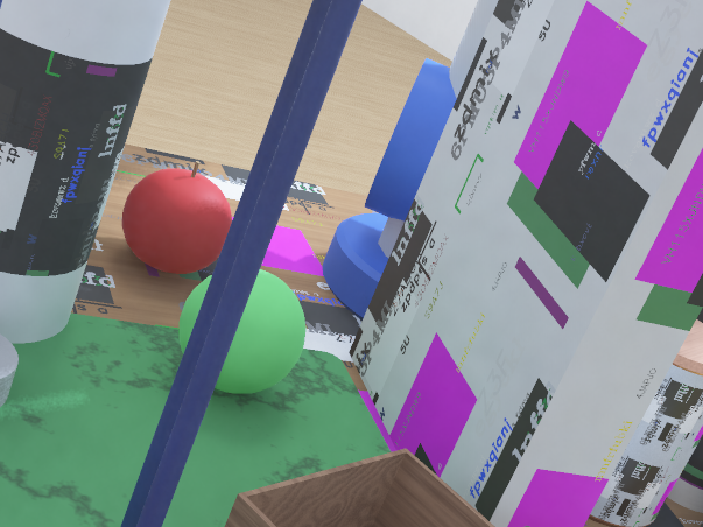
* **distance camera to the spot at (41, 437):** 57.4 cm
* **deeper object, the spot at (607, 121) vs the spot at (332, 273):** the spot at (332, 273)
* **larger camera distance the spot at (133, 135) or the spot at (581, 365):** the spot at (133, 135)
* **the spot at (180, 450) camera range:** 39.6 cm
